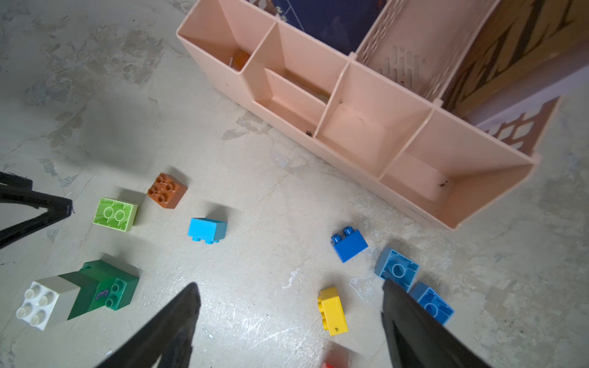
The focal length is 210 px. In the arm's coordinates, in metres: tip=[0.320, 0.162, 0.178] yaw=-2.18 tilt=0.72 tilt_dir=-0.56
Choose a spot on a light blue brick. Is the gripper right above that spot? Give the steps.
Light blue brick: pixel (205, 229)
Going straight down, the gripper lands at: (297, 262)
Offset right in the picture ≈ -0.104 m
Offset up in the picture ≈ 0.035 m
Picture right, in the arm's axes = (cos(yaw), sin(yaw)) = (cos(-2.18), sin(-2.18)) = (-0.572, -0.820)
Picture up, in the arm's axes = (-sin(yaw), cos(yaw)) = (0.820, -0.572)
Move = offset right × picture right + offset up × picture up = -0.104 × (-0.572, -0.820) + 0.035 × (0.820, -0.572) = (0.088, 0.065) m
New position = tip + move = (0.320, 0.162) + (0.088, 0.065) = (0.408, 0.227) m
Distance to move = √(0.088² + 0.065²) = 0.109 m
Lined up (within 0.02 m)? 0.109 ≥ 0.02, so no
